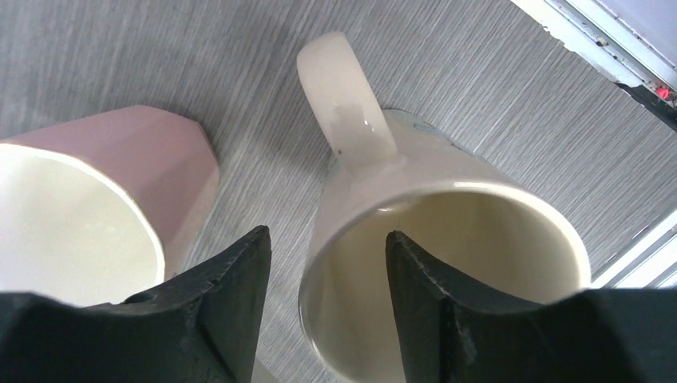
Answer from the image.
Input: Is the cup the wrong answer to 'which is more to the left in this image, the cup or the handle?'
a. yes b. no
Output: b
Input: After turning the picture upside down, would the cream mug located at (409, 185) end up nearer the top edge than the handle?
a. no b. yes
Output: b
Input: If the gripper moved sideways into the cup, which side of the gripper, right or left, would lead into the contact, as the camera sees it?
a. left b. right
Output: a
